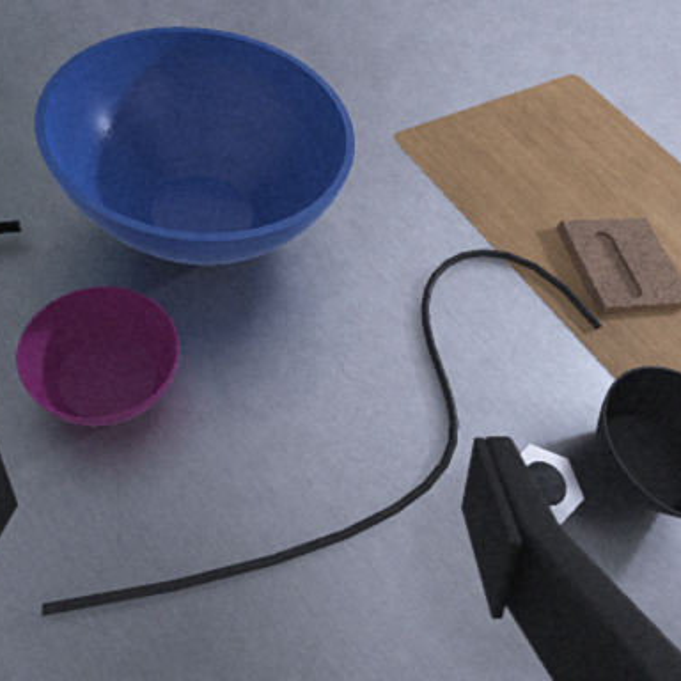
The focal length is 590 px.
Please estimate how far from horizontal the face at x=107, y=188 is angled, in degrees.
50 deg
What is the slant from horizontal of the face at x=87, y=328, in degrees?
58 deg
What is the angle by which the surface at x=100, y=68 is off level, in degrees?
76 deg
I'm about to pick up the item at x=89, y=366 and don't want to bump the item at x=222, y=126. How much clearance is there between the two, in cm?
2.2 centimetres
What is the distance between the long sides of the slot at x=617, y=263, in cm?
1.6 centimetres
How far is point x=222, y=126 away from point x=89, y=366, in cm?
19.1 centimetres
